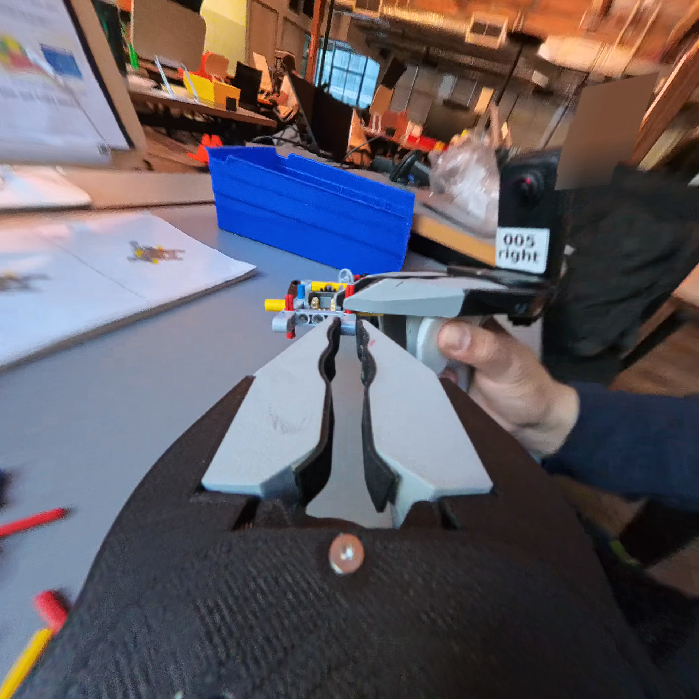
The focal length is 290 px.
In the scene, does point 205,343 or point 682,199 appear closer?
point 205,343

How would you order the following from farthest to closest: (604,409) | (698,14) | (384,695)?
(698,14) > (604,409) > (384,695)

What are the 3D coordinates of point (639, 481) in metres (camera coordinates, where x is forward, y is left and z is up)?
(0.233, -0.230, -0.105)

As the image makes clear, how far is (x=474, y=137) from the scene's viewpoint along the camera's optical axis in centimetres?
63.6

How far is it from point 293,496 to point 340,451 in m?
0.139

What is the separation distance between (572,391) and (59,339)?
0.386m

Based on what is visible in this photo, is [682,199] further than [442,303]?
Yes

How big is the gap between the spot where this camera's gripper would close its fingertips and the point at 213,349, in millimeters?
152

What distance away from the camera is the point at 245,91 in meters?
3.725

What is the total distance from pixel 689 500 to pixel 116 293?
50.7cm

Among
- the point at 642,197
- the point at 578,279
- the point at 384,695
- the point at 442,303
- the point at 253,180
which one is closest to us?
the point at 384,695

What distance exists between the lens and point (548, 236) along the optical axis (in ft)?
0.659

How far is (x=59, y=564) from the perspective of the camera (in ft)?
0.418

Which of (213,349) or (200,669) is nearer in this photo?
(200,669)

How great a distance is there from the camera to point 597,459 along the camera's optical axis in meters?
0.233

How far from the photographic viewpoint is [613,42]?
13.815 ft

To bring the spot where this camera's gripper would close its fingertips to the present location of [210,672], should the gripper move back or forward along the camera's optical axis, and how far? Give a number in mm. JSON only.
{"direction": "back", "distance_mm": 114}

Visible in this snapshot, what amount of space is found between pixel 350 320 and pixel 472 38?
710.6 centimetres

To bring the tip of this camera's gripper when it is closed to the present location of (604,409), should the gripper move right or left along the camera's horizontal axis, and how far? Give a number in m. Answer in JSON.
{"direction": "right", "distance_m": 0.204}

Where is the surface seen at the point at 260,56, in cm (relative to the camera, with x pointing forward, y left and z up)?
(463.0, 140.5, 461.8)

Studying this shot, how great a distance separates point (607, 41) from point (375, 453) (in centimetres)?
715.1

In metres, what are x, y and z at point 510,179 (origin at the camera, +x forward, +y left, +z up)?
(0.203, -0.112, 0.118)

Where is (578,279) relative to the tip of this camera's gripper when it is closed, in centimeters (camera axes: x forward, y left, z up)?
(74.9, -70.3, 19.9)

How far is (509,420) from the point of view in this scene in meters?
0.221

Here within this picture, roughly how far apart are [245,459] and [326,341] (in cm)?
5.4

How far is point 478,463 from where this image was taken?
0.225 ft

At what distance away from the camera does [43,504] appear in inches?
5.58
